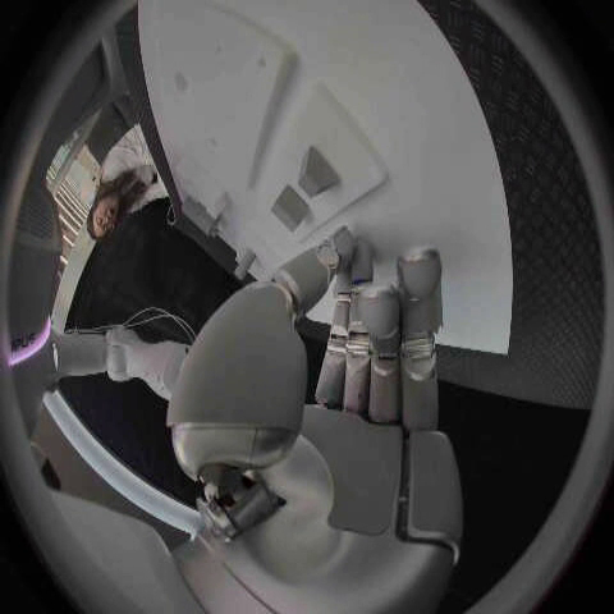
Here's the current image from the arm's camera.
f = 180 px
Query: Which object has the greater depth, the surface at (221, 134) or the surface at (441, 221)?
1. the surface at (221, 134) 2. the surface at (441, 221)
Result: 1.
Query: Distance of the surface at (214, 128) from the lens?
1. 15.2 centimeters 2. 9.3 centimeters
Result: 2.
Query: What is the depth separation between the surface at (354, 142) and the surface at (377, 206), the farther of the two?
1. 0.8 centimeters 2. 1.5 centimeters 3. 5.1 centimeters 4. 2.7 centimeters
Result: 4.
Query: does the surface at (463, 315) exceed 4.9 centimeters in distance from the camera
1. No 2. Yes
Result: 2.
